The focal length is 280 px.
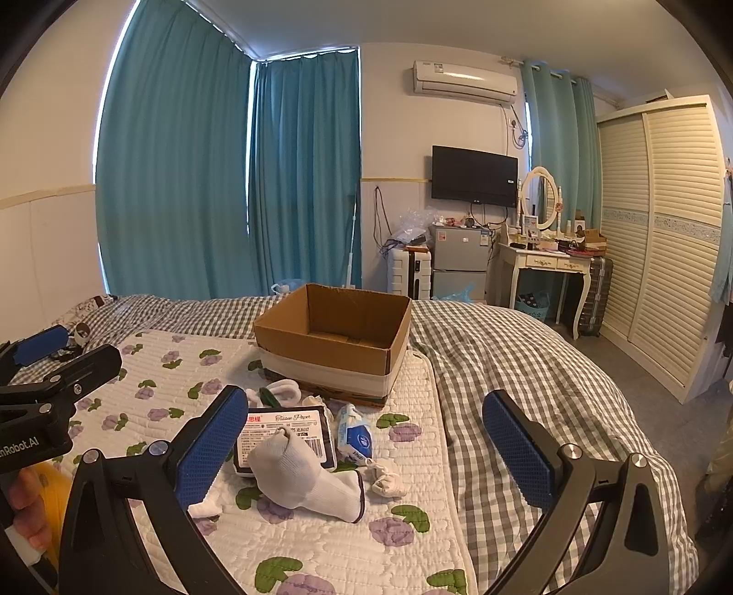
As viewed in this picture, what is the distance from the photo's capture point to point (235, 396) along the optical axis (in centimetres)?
9.6

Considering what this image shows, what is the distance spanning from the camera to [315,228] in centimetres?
222.1

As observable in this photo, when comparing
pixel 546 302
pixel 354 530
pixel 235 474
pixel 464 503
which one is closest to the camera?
pixel 354 530

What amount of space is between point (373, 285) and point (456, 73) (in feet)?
6.318

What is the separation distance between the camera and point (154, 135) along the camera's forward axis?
36.27 inches

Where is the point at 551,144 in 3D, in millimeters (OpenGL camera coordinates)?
(1565, 1370, -1697)

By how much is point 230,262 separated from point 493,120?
2375 millimetres

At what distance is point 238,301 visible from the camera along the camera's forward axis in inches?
29.05

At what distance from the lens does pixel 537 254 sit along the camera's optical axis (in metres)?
1.715

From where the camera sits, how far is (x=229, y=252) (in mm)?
1867

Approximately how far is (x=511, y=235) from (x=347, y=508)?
7.089 ft

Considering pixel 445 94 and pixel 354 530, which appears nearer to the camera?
pixel 354 530

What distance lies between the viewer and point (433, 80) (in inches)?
62.65

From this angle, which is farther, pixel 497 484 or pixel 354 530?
pixel 497 484

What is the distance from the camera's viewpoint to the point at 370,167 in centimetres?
204.1

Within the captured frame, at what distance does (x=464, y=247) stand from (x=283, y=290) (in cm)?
123.2

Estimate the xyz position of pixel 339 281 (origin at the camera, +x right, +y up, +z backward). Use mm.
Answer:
(-218, 216, -2374)

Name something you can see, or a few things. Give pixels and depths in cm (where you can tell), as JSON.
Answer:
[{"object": "green-and-white sock", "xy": [279, 394], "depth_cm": 38.4}, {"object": "small blue-and-white tissue packet", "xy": [355, 435], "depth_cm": 32.2}, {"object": "grey checked sheet", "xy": [504, 357], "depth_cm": 47.5}, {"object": "open brown cardboard box", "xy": [334, 339]}, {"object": "small white sock", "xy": [389, 481], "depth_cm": 26.9}, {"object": "tissue paper pack", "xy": [263, 432]}]
